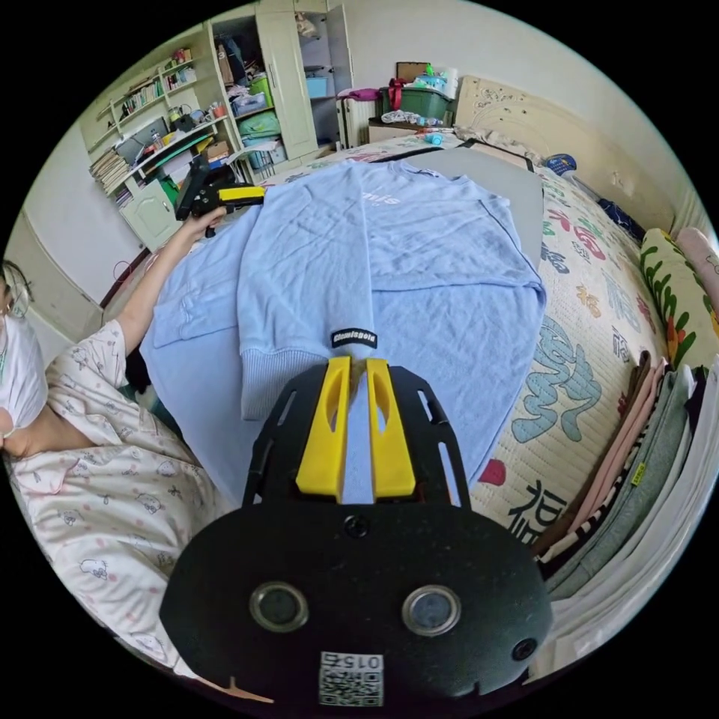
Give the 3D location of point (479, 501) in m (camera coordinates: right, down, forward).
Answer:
(0.125, 0.144, 0.170)

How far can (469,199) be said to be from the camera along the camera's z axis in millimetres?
346

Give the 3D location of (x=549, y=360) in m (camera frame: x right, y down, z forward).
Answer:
(0.258, -0.005, 0.218)

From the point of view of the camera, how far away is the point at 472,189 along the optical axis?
0.364 m

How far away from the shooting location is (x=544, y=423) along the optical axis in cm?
18.9

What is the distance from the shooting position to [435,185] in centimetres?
36.6

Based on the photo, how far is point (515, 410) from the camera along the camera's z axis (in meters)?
0.202

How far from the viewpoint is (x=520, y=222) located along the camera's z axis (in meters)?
0.336

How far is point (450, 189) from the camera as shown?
0.361 m

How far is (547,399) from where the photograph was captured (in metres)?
0.198

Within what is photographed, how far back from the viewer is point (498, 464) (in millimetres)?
184
